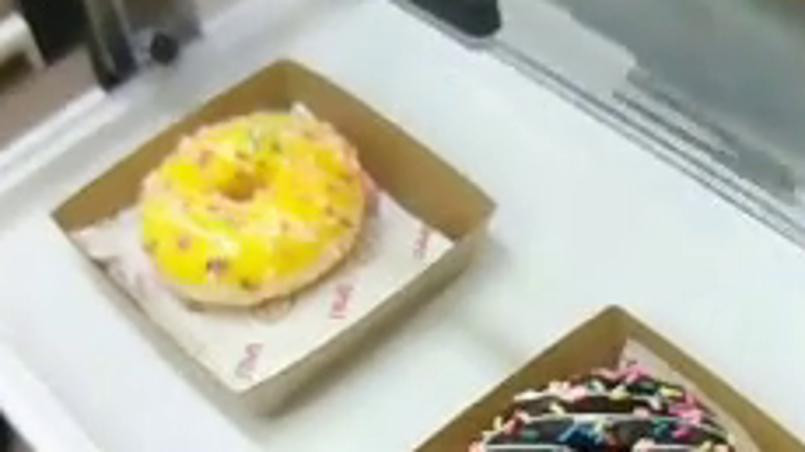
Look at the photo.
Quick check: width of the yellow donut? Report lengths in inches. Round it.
3 in
